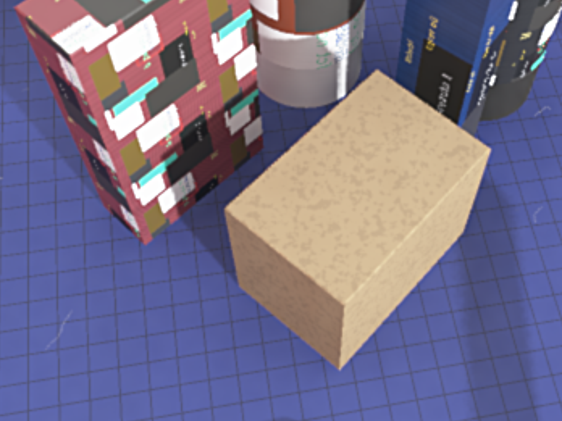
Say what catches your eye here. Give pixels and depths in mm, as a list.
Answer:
- box [354, 215]: 403 mm

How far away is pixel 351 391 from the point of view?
0.458 metres

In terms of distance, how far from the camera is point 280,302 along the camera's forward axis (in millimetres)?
452

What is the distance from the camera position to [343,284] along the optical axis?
1.265ft

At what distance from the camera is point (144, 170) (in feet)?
1.478

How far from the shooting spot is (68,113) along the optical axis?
0.423 m

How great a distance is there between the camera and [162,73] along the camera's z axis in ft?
1.332

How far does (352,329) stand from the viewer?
16.78 inches
